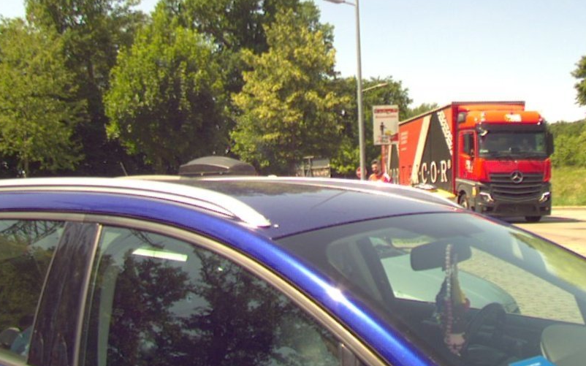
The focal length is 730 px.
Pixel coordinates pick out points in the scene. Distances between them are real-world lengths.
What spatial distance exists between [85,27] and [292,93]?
89.7 ft

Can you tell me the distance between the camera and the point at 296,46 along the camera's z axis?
24.7m

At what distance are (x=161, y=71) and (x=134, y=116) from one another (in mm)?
2697

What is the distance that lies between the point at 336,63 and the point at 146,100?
41.2ft

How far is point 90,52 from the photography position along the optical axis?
149ft

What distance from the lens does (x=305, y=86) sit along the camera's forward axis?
24.7 m

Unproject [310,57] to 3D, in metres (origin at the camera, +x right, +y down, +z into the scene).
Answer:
(0.53, -4.10, 24.51)

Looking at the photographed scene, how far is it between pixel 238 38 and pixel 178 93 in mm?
37232

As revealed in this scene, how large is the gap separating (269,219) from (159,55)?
32846mm

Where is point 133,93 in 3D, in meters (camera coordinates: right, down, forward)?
(-7.63, -4.13, 34.20)

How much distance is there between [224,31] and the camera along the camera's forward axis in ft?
229

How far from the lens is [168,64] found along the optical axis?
113 feet

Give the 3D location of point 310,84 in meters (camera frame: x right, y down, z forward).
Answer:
(0.53, -3.23, 24.56)

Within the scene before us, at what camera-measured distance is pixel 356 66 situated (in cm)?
2728

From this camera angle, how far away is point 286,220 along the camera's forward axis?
2576 millimetres

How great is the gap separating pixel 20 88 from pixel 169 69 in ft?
25.1

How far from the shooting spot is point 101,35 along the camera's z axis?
5063 centimetres

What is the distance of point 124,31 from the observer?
59472 millimetres
